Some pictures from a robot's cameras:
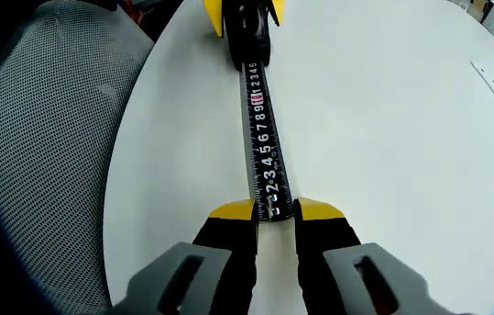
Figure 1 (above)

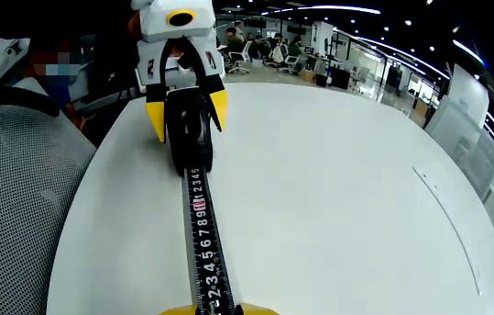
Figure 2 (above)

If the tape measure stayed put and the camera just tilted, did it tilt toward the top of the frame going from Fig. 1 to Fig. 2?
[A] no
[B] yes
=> B
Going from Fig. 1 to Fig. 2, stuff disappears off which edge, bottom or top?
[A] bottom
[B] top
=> A
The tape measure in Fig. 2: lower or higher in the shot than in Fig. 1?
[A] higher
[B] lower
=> B
